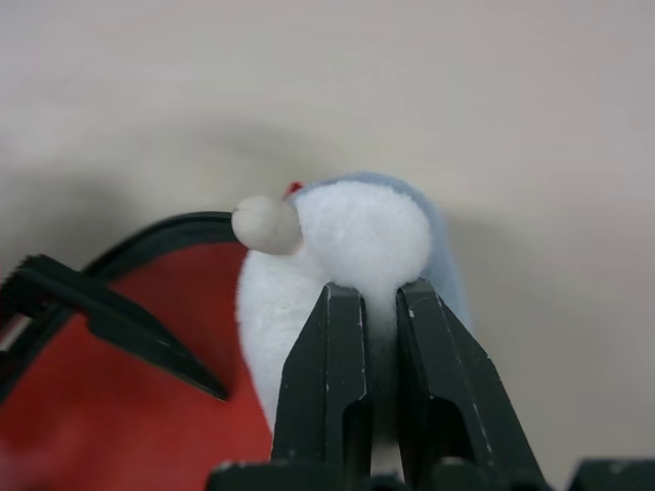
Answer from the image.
Compared to the white-and-blue plush charm @ (358, 246), how much farther from the lens is the spot at (590, 326)? Roughly is fine. -> Around 5 centimeters
Which has the lower depth value, the spot at (409, 278) or the spot at (39, 317)? -> The spot at (409, 278)
Which one's further back, the spot at (542, 297) or the spot at (265, 395)? -> The spot at (542, 297)
What is the true 3D distance from the white-and-blue plush charm @ (358, 246) to the spot at (265, 395)? Roughly is fine. -> Around 4 centimeters
distance from the spot at (39, 317) to the spot at (542, 297)? Roughly is fine. -> Around 18 centimeters
